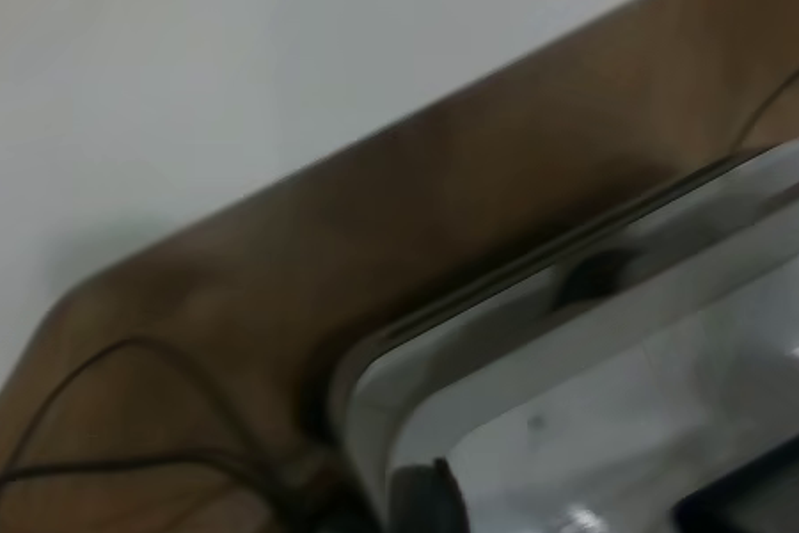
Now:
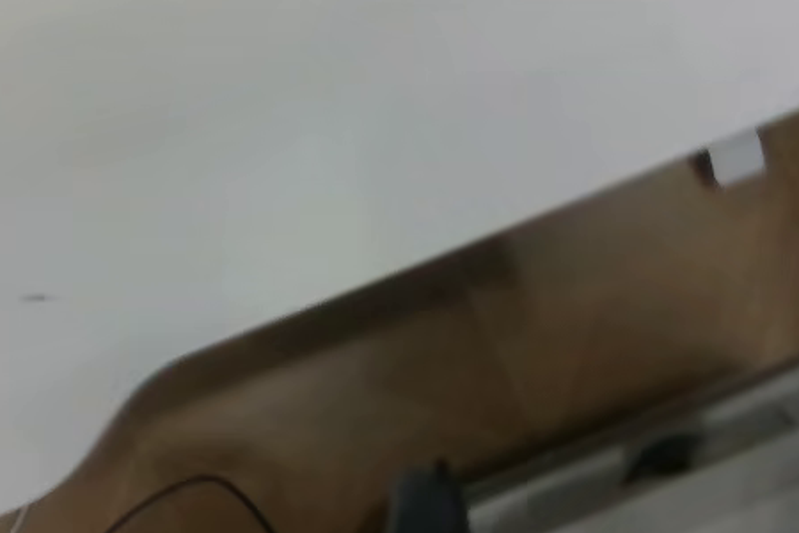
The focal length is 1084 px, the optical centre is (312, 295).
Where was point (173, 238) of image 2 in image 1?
[74, 154]
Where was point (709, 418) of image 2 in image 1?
[637, 231]
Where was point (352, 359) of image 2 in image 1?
[283, 197]
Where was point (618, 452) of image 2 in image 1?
[550, 272]
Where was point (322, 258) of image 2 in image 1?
[234, 160]
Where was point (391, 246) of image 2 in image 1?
[305, 140]
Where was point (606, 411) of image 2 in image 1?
[537, 224]
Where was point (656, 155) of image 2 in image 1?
[571, 17]
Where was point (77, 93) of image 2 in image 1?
out of view
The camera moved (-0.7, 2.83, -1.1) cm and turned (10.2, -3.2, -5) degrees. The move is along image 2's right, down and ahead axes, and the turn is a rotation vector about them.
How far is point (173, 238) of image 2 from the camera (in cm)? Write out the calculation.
In image 1: (74, 154)
Lens distortion: small
Corrected for the turn = (74, 154) rotated by (-10.2, 3.2, 5) degrees = (143, 331)
Disparity in y = 331 - 238 = 93 px
Pixels from centre = 331 - 295 = 36 px
Depth = (focal length * move down - pixels from centre * move ahead) / disparity = (1084 * 2.83 - 36 * (-1.1)) / 93 = (3067.72 - (-39.6)) / 93 = 3107.32 / 93 = 33.4 cm
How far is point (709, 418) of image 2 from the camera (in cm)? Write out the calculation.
In image 1: (637, 231)
Lens distortion: small
Corrected for the turn = (637, 231) rotated by (-10.2, 3.2, 5) degrees = (703, 457)
Disparity in y = 457 - 418 = 39 px
Pixels from centre = 457 - 295 = 162 px
Depth = (focal length * move down - pixels from centre * move ahead) / disparity = (1084 * 2.83 - 162 * (-1.1)) / 39 = (3067.72 - (-178.2)) / 39 = 3245.92 / 39 = 83.2 cm
